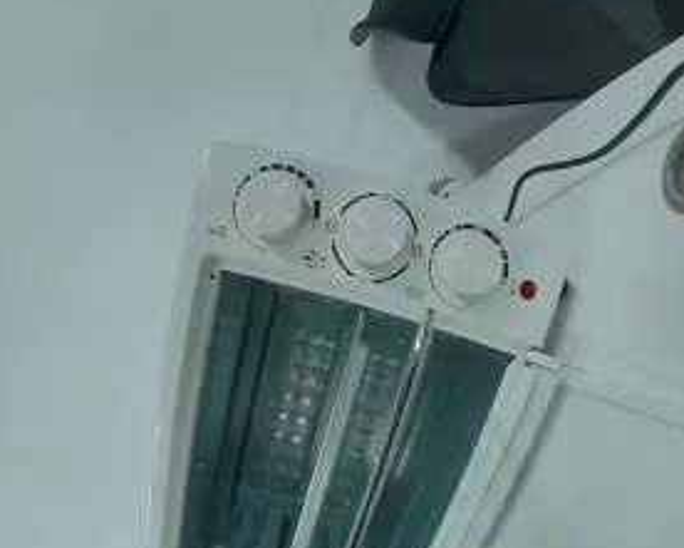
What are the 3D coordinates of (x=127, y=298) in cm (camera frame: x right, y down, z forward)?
(-39.0, 2.5, 63.9)

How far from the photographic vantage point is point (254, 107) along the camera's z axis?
2.182ft

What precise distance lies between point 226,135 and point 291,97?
125 millimetres

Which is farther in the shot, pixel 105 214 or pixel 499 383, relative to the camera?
pixel 105 214

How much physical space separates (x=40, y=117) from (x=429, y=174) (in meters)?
0.75

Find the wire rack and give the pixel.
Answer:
(365, 479)

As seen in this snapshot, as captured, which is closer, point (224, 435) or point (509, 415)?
point (509, 415)

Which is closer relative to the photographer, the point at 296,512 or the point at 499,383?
the point at 499,383

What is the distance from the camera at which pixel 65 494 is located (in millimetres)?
606

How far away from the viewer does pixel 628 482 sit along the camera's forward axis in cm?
14.3

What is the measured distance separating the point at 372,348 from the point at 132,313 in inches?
20.94

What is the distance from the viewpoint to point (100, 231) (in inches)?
25.43

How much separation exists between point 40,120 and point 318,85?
0.54 m

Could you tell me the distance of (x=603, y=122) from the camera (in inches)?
11.67

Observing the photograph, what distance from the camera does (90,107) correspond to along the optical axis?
2.165ft

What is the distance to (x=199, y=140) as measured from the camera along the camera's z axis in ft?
2.17

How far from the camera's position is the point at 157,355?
63.3cm

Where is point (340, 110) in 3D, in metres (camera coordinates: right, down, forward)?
(0.000, -0.282, 0.670)
